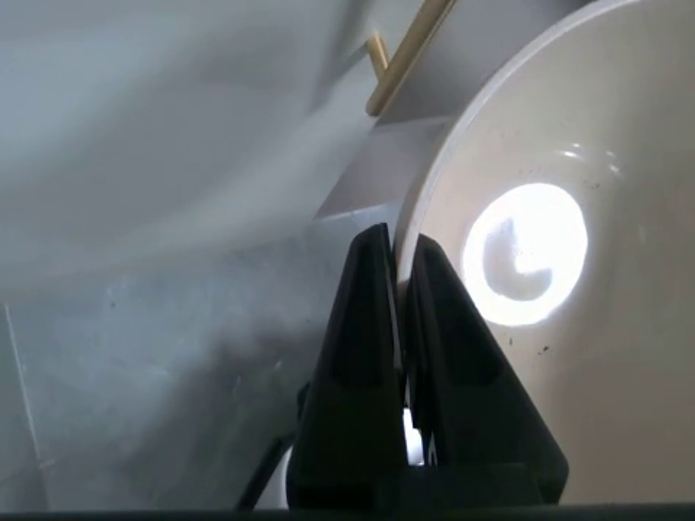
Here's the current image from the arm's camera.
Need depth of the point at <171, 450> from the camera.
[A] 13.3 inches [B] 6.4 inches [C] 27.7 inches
[C]
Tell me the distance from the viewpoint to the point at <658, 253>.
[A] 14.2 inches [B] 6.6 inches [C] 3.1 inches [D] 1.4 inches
[B]
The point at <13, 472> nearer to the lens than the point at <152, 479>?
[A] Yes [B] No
[A]
